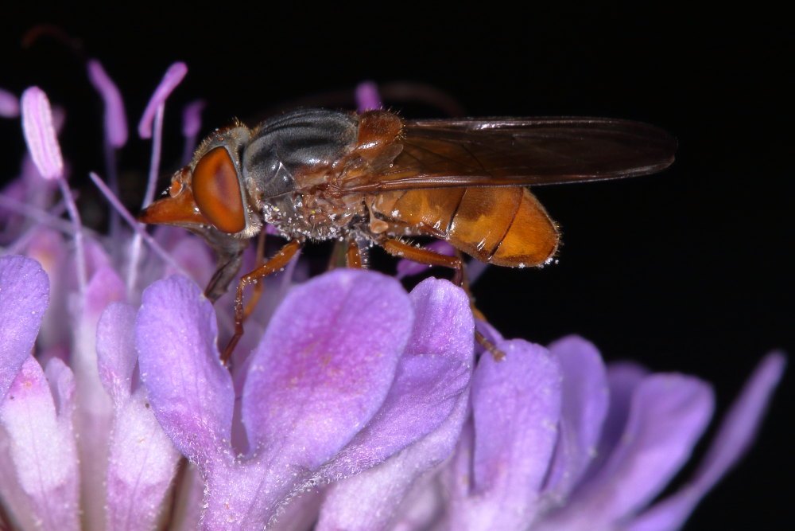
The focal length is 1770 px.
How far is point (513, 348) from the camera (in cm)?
4.1
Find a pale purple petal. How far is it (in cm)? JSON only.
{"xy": [418, 379], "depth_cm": 3.7}
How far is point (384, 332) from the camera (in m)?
0.036
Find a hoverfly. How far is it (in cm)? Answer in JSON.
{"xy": [393, 185], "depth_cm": 4.1}
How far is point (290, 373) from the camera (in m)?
0.036
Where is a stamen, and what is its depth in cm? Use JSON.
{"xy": [52, 162], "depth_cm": 4.3}
